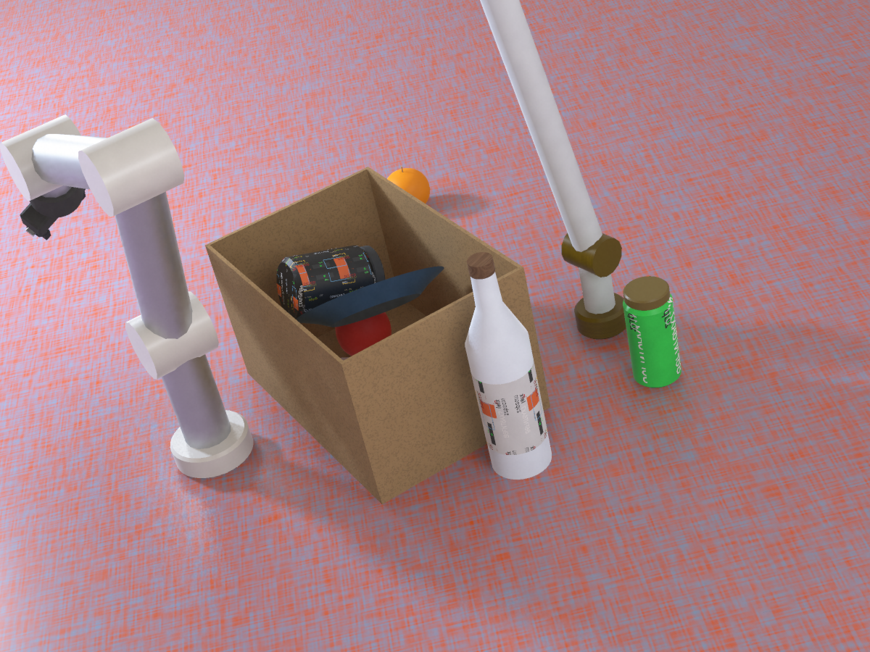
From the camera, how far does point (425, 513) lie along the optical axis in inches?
70.50

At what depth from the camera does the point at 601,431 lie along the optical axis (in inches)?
72.90

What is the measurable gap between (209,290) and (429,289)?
419 millimetres

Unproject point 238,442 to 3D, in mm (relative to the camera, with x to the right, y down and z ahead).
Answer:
(-257, 153, 1922)

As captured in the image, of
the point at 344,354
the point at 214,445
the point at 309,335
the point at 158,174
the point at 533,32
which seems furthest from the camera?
the point at 533,32

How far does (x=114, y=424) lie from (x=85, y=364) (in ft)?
0.58

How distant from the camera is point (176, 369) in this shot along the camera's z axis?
1849mm

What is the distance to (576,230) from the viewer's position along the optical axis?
1912 mm

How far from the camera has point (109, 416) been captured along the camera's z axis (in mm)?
2083

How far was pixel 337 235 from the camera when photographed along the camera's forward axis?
2083 millimetres

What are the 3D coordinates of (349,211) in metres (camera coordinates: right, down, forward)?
(-0.120, -0.162, 2.077)

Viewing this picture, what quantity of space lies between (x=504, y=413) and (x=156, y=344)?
1.431 ft

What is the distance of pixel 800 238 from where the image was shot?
2.11 metres

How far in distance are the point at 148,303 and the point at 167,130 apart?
111.0 centimetres

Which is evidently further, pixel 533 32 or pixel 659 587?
pixel 533 32

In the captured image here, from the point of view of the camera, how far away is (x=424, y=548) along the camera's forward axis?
1.74m

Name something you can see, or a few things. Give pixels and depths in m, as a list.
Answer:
- bottle (504, 379): 1.719 m
- plate (371, 299): 1.843 m
